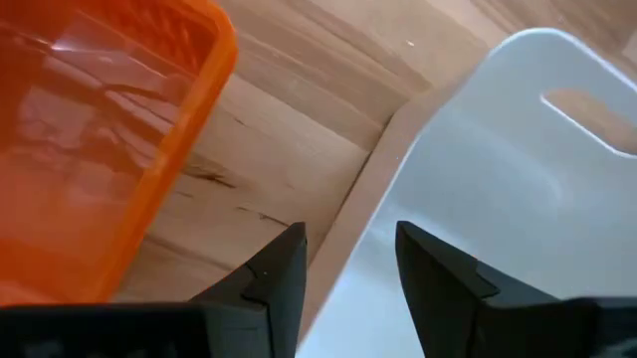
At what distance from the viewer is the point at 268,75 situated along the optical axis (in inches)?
6.82

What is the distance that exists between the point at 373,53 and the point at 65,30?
6.11 inches

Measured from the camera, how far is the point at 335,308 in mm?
191

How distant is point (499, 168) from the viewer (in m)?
0.193

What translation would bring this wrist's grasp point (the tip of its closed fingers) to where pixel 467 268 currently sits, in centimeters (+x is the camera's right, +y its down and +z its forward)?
(2.1, 0.1, -3.8)

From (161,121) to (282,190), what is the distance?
72 mm

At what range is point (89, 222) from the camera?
0.164 m

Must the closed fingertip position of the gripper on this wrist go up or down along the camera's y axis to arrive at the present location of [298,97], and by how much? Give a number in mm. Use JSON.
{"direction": "up", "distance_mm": 63}

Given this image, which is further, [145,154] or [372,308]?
[372,308]

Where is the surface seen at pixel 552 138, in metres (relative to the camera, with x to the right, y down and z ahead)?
(0.133, -0.024, 0.188)

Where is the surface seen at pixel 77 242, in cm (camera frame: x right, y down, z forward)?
(-12.8, 3.2, 16.4)

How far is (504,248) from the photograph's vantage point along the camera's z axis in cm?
20.1

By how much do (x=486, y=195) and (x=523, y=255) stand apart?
49 mm

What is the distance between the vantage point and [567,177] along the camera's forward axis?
0.652 feet

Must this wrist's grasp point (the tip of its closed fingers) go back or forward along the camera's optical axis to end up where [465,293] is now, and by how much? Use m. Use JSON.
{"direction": "back", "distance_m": 0.046}

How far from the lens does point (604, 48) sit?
0.639ft

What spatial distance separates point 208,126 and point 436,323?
14.5cm

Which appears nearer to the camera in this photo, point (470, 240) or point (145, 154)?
point (145, 154)

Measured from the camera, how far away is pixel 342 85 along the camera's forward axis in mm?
179

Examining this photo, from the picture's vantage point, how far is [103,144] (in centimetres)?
16.1

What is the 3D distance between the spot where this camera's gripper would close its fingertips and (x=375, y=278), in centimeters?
9.3

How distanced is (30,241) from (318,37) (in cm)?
18.1

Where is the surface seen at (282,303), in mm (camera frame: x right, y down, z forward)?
(-9, 26, 67)

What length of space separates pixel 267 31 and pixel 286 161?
7.0 cm
